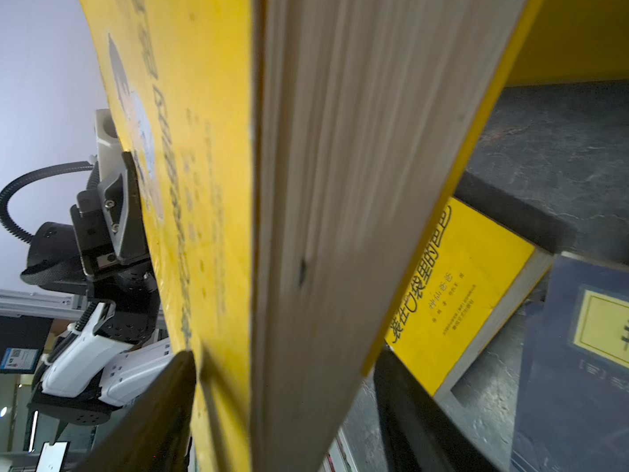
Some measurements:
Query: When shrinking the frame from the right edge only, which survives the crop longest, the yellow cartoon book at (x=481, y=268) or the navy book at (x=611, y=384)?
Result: the yellow cartoon book
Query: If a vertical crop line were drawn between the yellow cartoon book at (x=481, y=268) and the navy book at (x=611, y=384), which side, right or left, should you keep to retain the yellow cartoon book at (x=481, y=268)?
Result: left
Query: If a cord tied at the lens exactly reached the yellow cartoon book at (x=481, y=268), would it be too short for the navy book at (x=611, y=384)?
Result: no
